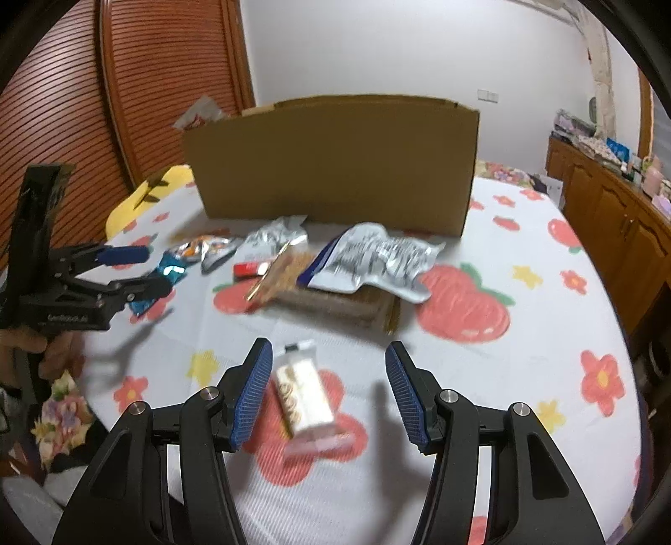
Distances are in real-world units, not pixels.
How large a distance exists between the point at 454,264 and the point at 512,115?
6.932ft

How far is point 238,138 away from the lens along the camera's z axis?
21.4 centimetres

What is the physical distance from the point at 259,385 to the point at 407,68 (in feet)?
7.006

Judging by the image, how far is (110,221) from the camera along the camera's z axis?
1.801ft

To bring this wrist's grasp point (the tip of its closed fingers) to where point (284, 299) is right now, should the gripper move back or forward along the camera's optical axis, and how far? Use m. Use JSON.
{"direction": "forward", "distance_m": 0.042}

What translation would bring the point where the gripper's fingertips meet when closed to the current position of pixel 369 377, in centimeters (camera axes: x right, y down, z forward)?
(2.1, 1.9, 0.6)

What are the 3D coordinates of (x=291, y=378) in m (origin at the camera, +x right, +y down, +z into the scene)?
(-0.019, 0.052, 0.124)

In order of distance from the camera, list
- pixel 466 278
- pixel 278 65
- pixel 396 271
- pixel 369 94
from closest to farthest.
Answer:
pixel 396 271 → pixel 466 278 → pixel 369 94 → pixel 278 65

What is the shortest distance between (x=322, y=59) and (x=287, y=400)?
2250 millimetres

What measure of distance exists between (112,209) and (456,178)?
3.095ft

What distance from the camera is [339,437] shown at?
10.2 cm

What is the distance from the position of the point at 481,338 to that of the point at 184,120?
33.5 cm

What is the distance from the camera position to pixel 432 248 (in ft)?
0.492

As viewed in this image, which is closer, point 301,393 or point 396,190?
point 301,393

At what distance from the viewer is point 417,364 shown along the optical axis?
0.137 metres

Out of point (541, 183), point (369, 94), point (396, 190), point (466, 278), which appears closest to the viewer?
point (466, 278)

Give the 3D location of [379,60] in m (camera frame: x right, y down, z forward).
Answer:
(0.377, -1.623, 1.395)

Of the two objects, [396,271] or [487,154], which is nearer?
[396,271]

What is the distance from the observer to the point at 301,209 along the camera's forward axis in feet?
0.847

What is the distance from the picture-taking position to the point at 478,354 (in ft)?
0.439

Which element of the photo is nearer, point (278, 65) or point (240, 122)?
point (240, 122)

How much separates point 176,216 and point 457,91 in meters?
2.041

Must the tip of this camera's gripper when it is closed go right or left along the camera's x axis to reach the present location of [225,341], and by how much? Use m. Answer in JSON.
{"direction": "left", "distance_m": 0.071}

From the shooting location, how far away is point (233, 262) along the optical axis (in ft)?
0.691

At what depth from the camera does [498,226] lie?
0.236 metres

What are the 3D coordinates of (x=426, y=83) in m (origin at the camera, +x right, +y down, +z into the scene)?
(0.723, -1.446, 1.421)

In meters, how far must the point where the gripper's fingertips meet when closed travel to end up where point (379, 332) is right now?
0.041
